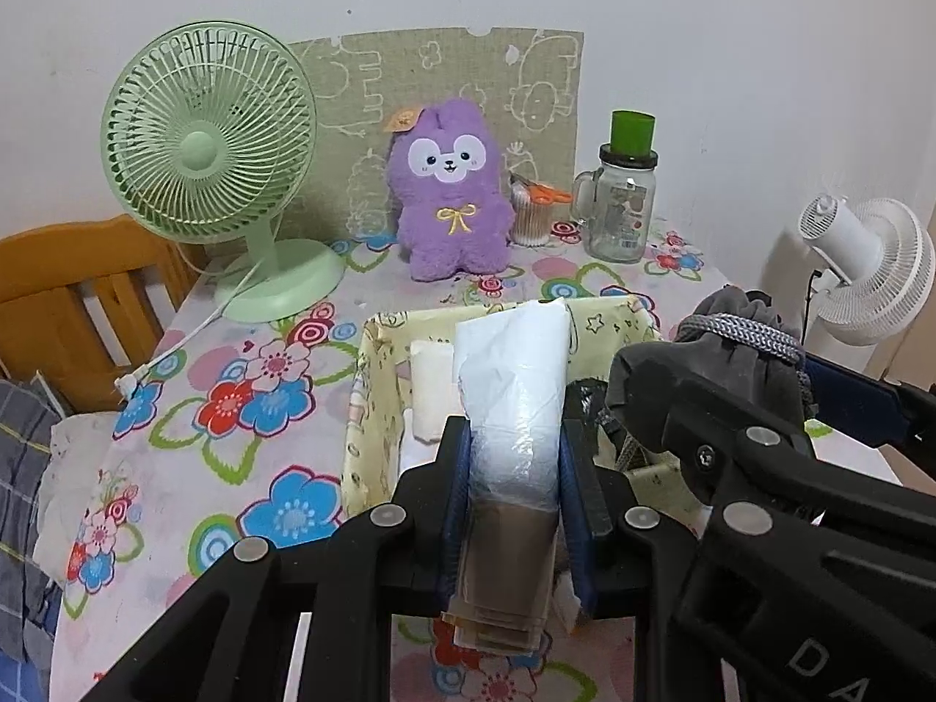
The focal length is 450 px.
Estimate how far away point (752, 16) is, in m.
0.528
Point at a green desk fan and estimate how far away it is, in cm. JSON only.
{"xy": [208, 130], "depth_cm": 29.4}
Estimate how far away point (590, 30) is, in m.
0.519
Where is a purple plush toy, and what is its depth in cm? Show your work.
Pixel: (444, 166)
Edges: (397, 198), (499, 181)
Apparent size = sqrt((499 - 397)^2 + (198 - 181)^2) = 103 px
Physical size: about 12.3 cm
Depth = focal length * physical size / apparent size = 450 * 12.3 / 103 = 53.7 cm
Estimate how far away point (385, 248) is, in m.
0.598
